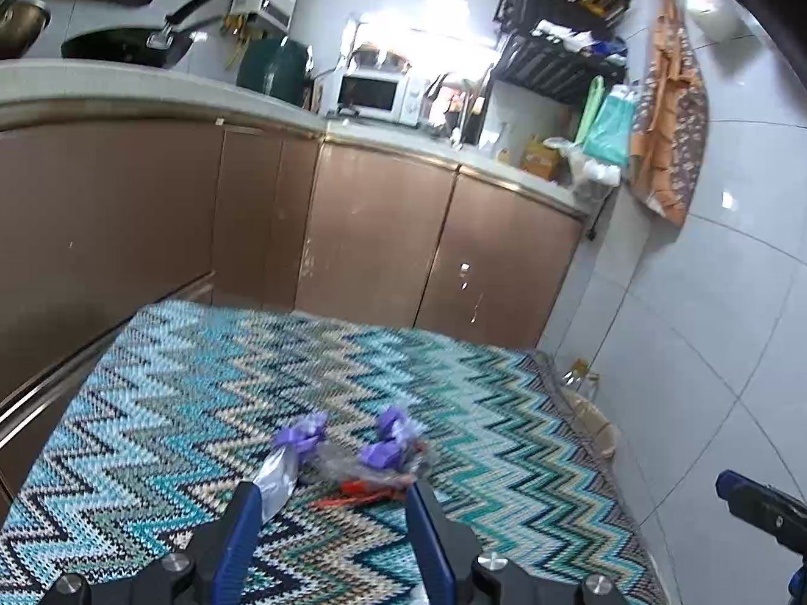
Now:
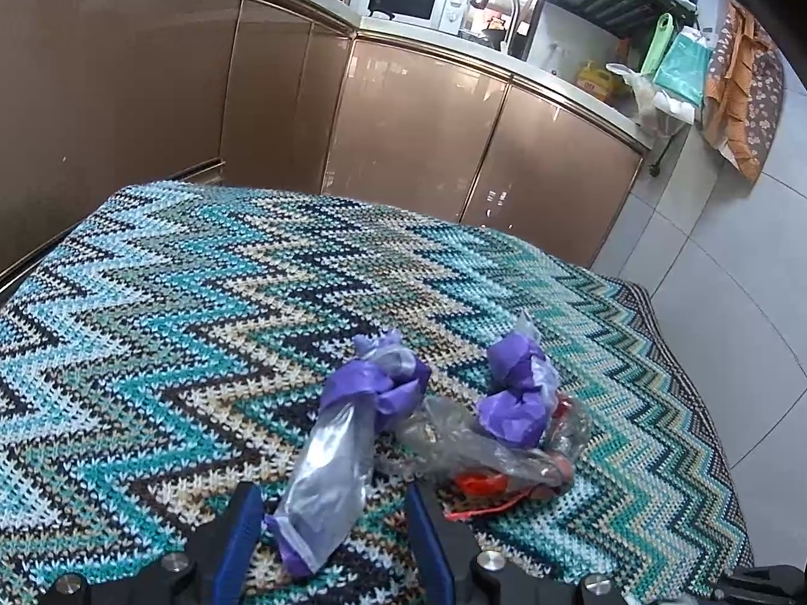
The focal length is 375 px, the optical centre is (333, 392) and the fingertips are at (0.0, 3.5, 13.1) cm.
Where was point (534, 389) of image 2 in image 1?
[392, 438]
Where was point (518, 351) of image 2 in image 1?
[390, 417]
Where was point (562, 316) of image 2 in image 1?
[454, 390]
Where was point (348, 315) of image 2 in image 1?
[294, 403]
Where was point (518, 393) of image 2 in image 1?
[385, 441]
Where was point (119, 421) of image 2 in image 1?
[152, 501]
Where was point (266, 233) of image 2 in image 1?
[246, 349]
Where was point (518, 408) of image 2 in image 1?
[383, 449]
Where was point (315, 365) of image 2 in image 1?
[272, 432]
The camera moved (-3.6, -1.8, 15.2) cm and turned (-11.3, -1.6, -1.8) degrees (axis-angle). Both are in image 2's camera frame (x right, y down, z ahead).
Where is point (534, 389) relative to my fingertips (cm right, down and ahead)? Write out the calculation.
Match in image 1: (392, 438)
Lens distortion: too large to triangulate
Depth by eye ~ 15.6 cm
Right of the camera ~ 9.3 cm
Down from the camera ~ -0.1 cm
Offset = (right, down, depth) - fingertips = (9.3, -0.1, 15.6) - (0.0, 3.5, 13.1) = (9.3, -3.6, 2.5) cm
Between the fingers? no
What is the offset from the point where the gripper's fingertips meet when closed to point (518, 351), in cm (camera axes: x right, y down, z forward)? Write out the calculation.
Match in image 1: (390, 417)
Lens distortion: too large to triangulate
Depth by eye ~ 17.5 cm
Right of the camera ~ 9.4 cm
Down from the camera ~ -2.1 cm
Offset = (right, down, depth) - fingertips = (9.4, -2.1, 17.5) - (0.0, 3.5, 13.1) = (9.4, -5.6, 4.4) cm
Between the fingers? no
